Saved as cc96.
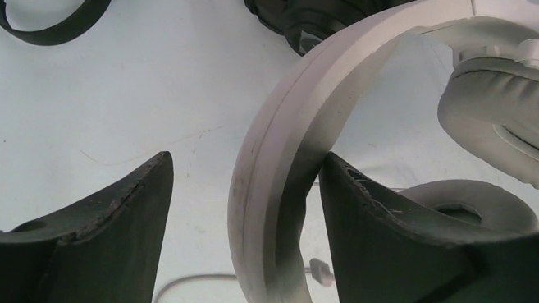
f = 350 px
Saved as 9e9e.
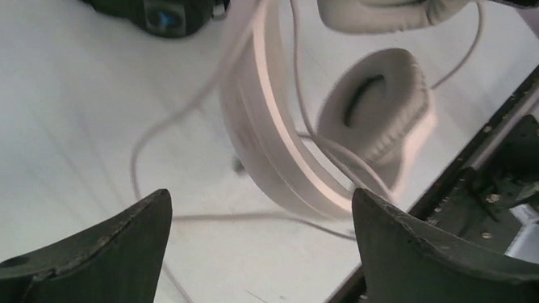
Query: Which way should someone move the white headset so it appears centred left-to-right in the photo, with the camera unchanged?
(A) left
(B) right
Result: A
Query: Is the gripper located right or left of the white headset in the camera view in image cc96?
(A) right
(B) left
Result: B
